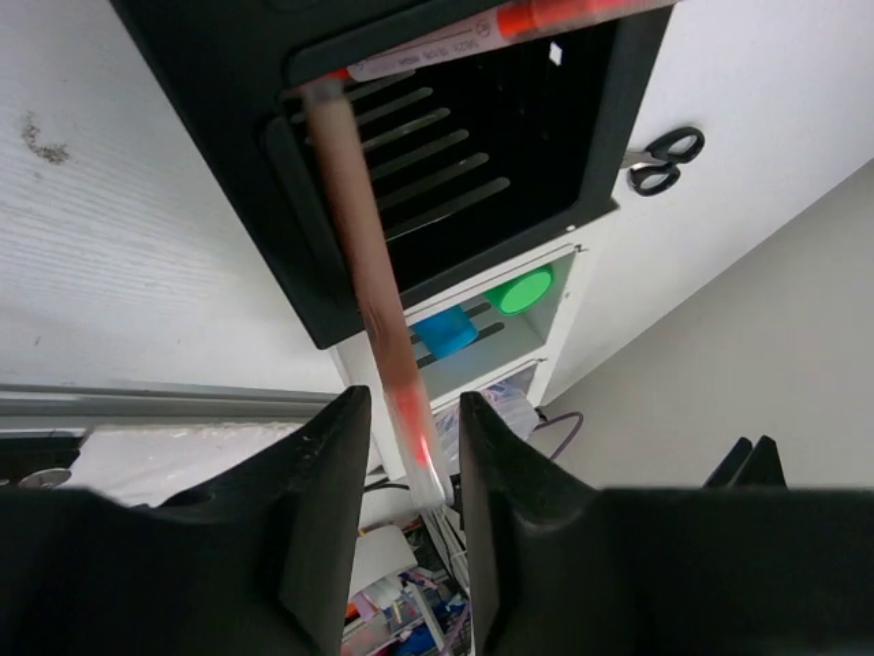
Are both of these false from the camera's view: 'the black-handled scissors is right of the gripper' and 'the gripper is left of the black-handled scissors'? No.
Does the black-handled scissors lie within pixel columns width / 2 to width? Yes.
